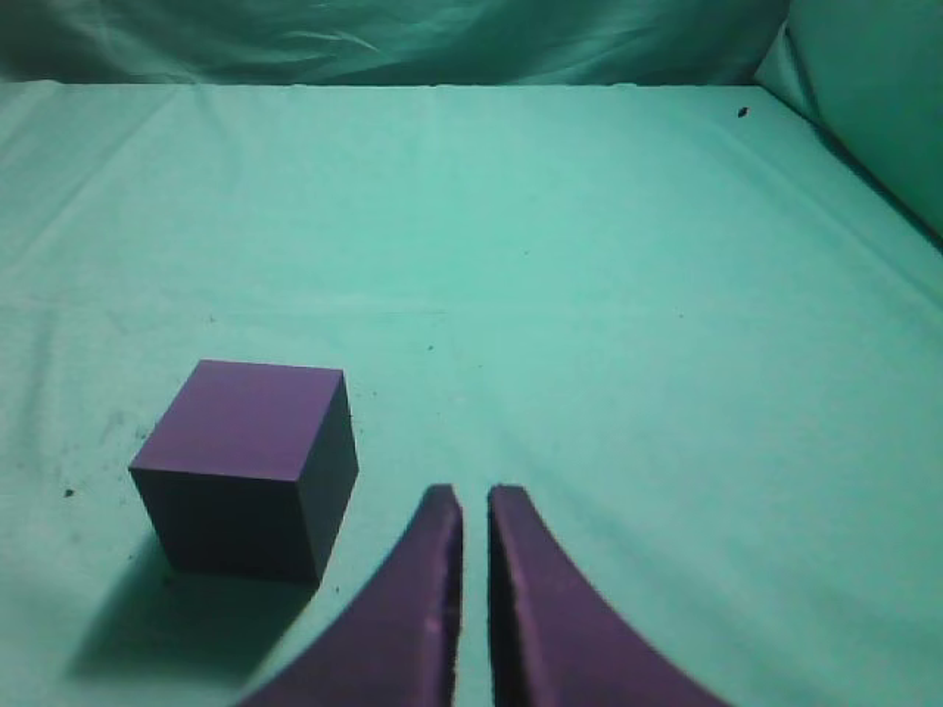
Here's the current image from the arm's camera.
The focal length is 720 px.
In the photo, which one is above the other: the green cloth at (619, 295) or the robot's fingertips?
The green cloth at (619, 295) appears above the robot's fingertips in the photo.
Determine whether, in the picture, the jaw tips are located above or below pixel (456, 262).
In the picture, the jaw tips are below pixel (456, 262).
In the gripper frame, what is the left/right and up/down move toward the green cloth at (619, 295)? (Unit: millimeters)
Shift 86 millimeters right and 72 millimeters down.
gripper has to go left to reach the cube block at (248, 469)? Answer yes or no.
yes
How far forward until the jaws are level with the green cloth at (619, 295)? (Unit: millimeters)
Roughly 258 millimeters.
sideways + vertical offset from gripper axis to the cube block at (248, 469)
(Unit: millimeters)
Shift 66 millimeters left and 59 millimeters down.
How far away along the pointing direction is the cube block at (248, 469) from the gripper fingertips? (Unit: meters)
About 0.087 meters, forward only.
